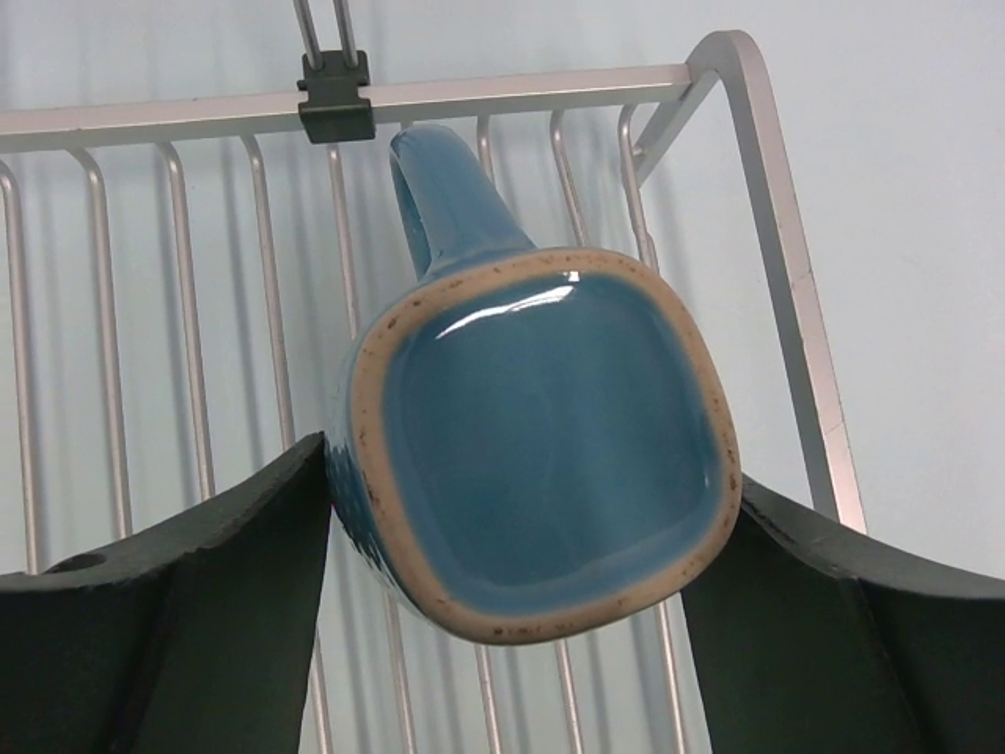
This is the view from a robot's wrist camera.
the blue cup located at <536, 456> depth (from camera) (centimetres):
9
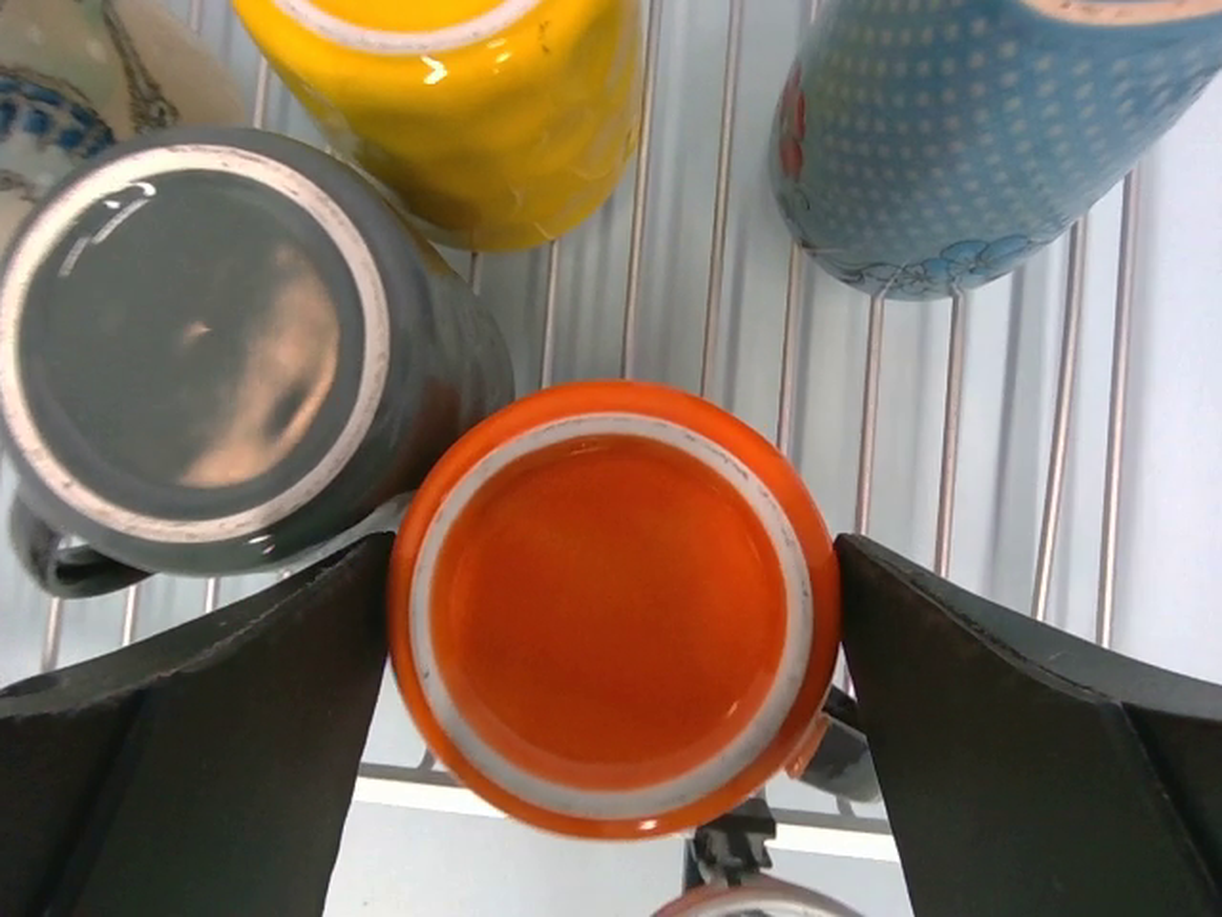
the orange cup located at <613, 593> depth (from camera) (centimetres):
13
